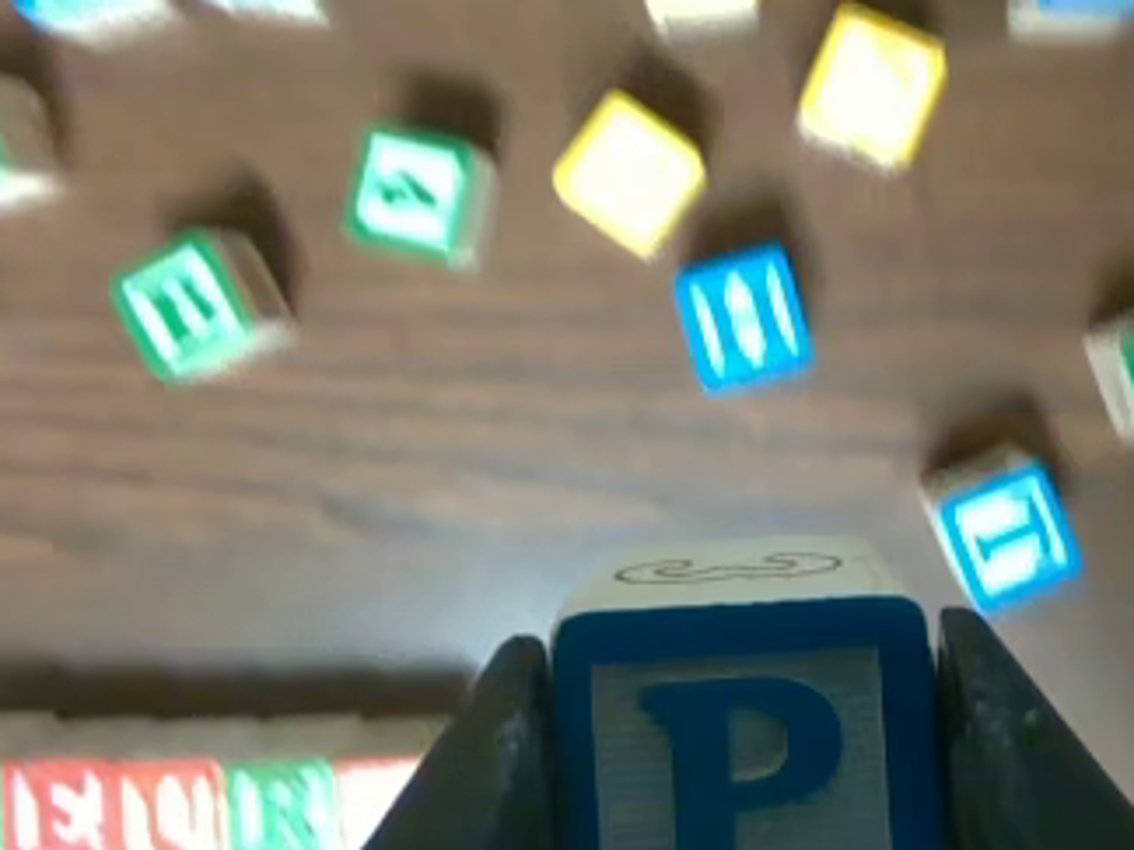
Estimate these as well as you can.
For an observer way out past the block located at [743, 662] and the yellow cube located at [628, 173], facing the camera, which would be the foreground object, the block located at [743, 662] or the yellow cube located at [628, 173]?
the yellow cube
If this photo were rotated a quarter turn clockwise, which part would the block located at [743, 662] end up in, top or bottom?
bottom
Suppose a sound pulse were emitted from the camera. Which would it hit sooner, the yellow cube located at [628, 173] or the block located at [743, 662]?
the block
